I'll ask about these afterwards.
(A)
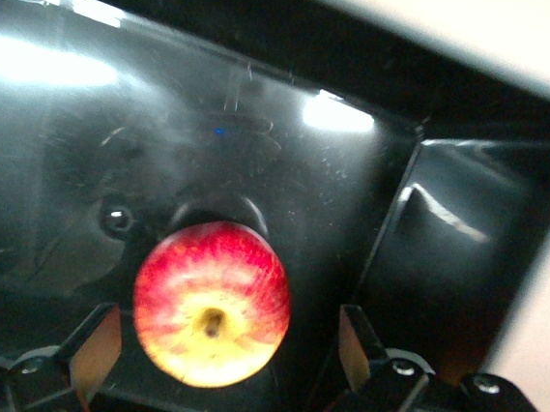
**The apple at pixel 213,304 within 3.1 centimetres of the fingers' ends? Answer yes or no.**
Yes

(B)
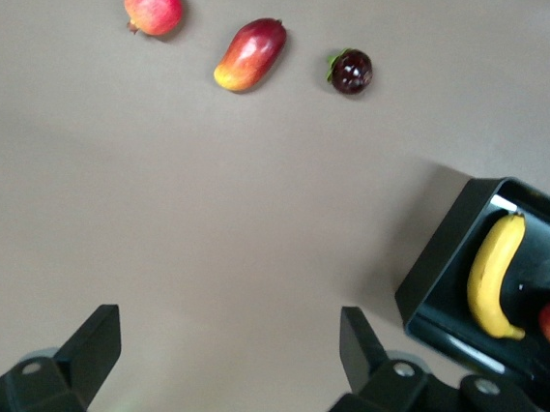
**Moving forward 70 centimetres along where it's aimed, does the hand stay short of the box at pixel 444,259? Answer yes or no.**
No

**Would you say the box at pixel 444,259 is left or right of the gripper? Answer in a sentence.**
The side of the gripper that the box at pixel 444,259 is on is the right.

